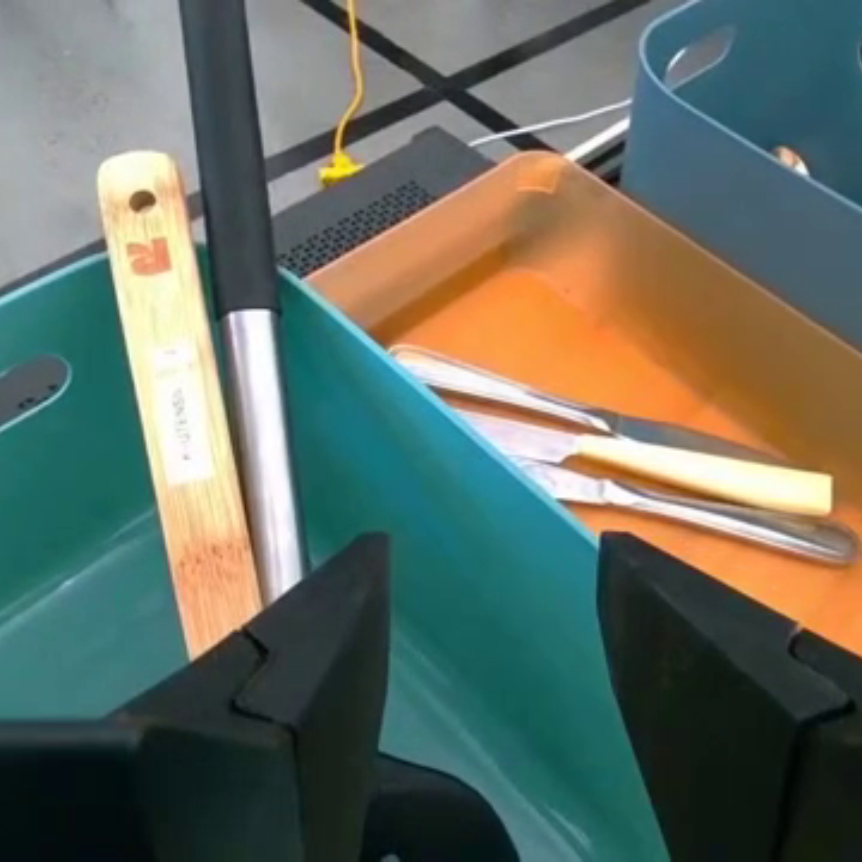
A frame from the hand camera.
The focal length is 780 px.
<question>If only the right half of the picture were blacked out, would the white sticker at x=178, y=386 be mostly blacked out too?</question>
<answer>no</answer>
<question>Would swinging the camera right bring the white sticker at x=178, y=386 closer to the middle of the image?</question>
<answer>no</answer>
